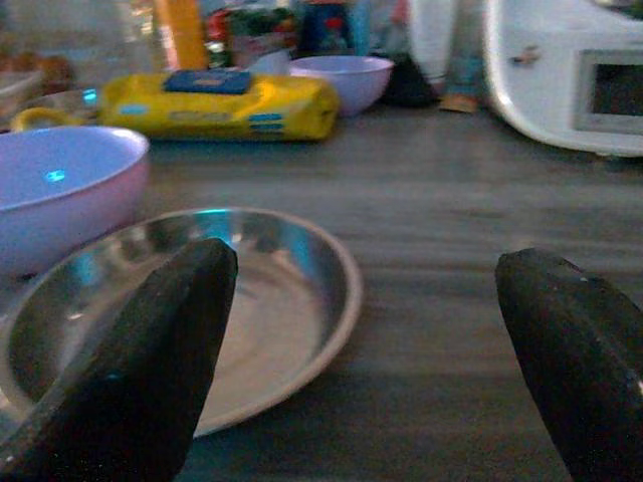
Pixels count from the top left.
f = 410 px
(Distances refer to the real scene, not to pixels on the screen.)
What distance is there between the point at <576, 158> and the point at <393, 385>?
Answer:
approximately 13.2 in
How far off is the point at <144, 244> from whoever took this picture?
Answer:
approximately 8.9 in
Could you estimate how far the point at <393, 385> is from the camera?
Answer:
approximately 6.7 in
Roughly how far is the point at <173, 286> from the point at <381, 78> in the actual scene?
Answer:
approximately 19.1 in
Checking: how far is the point at <173, 286> from my camera right now?
Answer:
approximately 2.8 in
